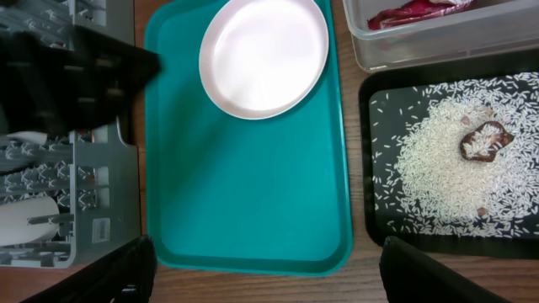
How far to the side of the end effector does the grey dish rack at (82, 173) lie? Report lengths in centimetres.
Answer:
25.3 to the left
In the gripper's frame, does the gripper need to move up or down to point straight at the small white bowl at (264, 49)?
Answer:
up
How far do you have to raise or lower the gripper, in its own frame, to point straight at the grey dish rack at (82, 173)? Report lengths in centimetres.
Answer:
11.2 down
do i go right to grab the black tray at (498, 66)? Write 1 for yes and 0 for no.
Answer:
1
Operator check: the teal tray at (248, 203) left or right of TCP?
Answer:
left
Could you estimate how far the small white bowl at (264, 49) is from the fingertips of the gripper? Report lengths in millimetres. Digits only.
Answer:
335
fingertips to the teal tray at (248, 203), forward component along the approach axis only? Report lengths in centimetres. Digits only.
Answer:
24.0
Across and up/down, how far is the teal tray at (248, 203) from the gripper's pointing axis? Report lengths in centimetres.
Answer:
2.8 to the left; 15.1 down
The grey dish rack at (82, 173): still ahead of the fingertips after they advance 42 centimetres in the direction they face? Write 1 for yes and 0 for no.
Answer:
0
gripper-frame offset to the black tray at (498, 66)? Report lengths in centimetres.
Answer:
23.8 to the right; 3.4 up; 22.1 forward
